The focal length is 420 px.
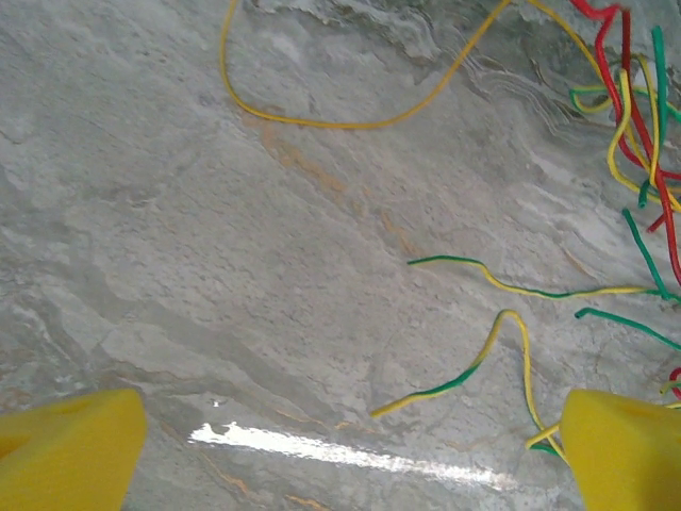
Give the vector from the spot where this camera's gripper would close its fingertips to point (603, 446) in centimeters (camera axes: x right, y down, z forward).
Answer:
(4.8, 0.2, -1.4)

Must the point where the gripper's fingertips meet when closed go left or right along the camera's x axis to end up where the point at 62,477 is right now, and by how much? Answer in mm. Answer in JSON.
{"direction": "left", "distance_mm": 49}

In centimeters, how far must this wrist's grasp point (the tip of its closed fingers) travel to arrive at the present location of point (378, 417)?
12.7

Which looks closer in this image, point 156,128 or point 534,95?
point 156,128

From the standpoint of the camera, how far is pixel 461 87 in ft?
0.713

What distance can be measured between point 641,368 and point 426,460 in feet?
0.424

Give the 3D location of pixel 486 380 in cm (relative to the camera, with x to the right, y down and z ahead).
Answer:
(7.4, 6.5, 21.7)

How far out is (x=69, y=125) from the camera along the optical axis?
19.6cm

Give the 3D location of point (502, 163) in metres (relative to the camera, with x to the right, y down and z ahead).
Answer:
(0.083, -0.049, 0.219)

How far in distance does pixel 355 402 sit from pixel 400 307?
53mm

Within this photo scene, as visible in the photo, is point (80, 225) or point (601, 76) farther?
point (601, 76)

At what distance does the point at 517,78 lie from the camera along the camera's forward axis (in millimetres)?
221

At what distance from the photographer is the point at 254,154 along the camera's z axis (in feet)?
0.673

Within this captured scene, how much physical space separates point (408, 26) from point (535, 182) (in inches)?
4.16

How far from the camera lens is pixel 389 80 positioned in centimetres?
21.3

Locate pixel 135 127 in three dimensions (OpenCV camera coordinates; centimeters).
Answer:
(-10.1, -6.2, 19.9)

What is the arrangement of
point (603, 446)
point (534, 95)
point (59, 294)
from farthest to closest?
point (534, 95) > point (59, 294) > point (603, 446)

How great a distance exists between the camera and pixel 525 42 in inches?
8.73

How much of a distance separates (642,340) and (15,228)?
325 millimetres

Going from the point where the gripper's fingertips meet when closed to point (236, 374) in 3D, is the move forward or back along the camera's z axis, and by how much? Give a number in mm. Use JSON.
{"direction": "forward", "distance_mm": 110}

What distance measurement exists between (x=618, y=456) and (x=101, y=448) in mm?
97

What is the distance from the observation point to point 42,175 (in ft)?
0.636

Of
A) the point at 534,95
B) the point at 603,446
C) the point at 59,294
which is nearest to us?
the point at 603,446

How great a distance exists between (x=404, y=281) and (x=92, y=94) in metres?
0.177

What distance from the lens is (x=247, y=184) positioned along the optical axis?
0.671 ft

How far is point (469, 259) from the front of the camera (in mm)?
202

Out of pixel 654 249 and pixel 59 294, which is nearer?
pixel 59 294
